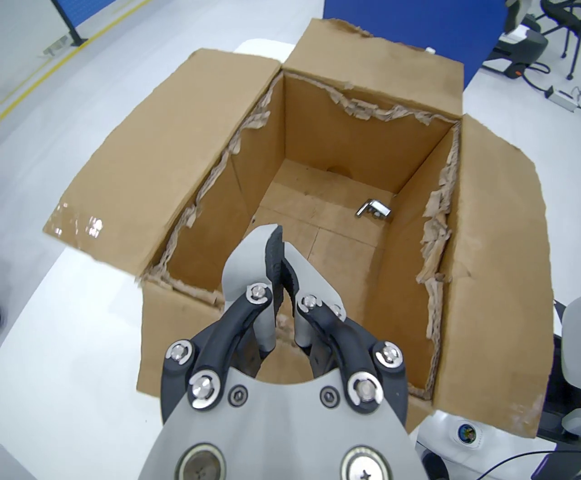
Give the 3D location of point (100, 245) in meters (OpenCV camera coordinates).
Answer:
(-0.151, 0.001, 0.174)

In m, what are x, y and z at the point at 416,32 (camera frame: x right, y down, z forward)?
(0.482, -0.761, 0.709)

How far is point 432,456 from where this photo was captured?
57.7cm

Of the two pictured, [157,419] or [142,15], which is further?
[142,15]

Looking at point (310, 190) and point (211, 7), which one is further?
point (211, 7)

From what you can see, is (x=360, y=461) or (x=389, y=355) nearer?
(x=360, y=461)

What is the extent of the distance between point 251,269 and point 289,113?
1.005 feet

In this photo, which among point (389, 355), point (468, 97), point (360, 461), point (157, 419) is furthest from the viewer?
point (468, 97)

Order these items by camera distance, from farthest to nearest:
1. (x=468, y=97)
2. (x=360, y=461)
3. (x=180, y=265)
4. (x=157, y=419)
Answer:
(x=468, y=97) → (x=157, y=419) → (x=180, y=265) → (x=360, y=461)

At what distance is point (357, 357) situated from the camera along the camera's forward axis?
68mm

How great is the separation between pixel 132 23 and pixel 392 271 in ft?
10.786

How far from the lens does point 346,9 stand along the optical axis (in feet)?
2.406

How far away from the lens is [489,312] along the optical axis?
0.527 feet

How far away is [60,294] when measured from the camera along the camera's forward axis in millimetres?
322

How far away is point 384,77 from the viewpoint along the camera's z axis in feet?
0.857

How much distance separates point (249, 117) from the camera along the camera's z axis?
239mm

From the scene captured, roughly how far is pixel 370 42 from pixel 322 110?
11.9cm

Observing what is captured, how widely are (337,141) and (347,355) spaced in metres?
0.335

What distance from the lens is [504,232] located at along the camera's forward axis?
188 millimetres

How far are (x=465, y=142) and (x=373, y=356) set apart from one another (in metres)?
0.266

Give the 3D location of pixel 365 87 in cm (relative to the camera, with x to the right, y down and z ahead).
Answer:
(10.1, -19.3, 25.6)

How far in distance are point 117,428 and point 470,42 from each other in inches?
52.79

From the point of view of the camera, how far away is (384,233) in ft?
1.161
